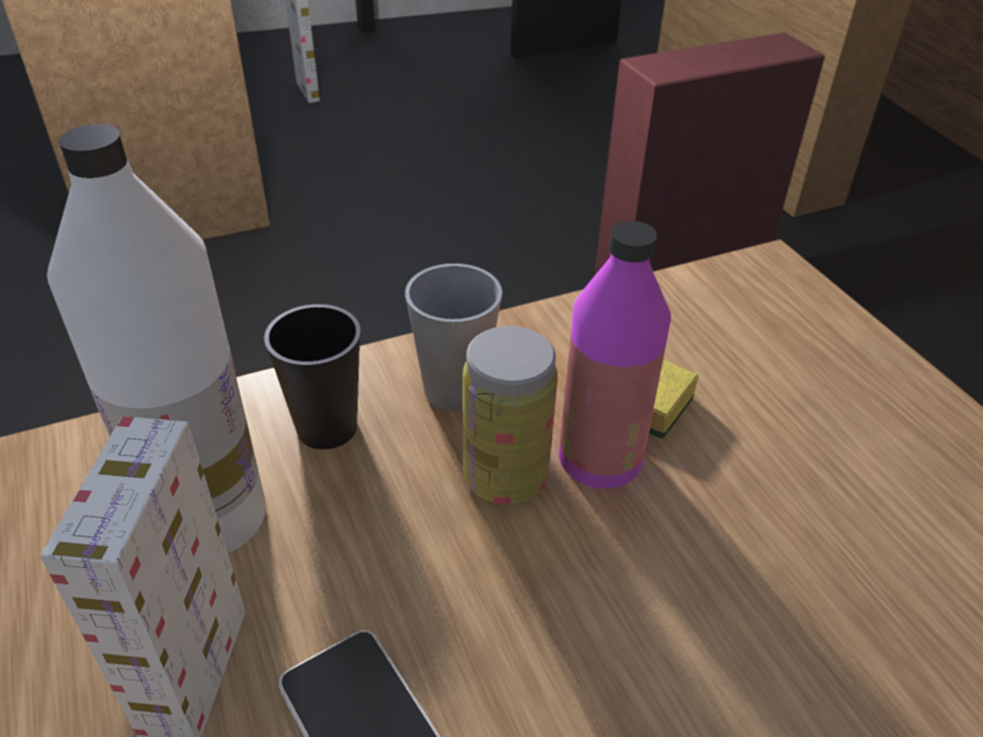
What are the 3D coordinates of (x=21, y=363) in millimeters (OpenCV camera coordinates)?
(-1175, -13, 2183)

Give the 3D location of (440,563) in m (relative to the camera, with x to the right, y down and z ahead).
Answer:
(-0.037, 0.142, 0.635)

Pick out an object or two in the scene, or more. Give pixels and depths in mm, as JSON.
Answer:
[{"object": "bottle", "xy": [614, 364], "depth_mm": 604}]

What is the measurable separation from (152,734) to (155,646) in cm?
10.7

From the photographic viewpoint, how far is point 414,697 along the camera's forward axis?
0.551 metres

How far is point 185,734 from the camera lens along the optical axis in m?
0.523

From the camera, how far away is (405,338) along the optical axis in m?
0.825

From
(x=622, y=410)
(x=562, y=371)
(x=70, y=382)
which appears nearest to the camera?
(x=622, y=410)

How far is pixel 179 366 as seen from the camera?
520 millimetres

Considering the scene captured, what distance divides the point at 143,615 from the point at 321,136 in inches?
112.81

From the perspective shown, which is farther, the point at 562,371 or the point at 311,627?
the point at 562,371

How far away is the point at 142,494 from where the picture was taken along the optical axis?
43.8cm

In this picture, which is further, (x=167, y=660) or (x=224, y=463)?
(x=224, y=463)

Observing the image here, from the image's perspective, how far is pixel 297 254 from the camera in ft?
8.394

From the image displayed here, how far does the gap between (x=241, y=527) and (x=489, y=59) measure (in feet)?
10.915

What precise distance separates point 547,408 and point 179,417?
9.67 inches

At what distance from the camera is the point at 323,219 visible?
2705 millimetres

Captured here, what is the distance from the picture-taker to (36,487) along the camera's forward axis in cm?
68.1
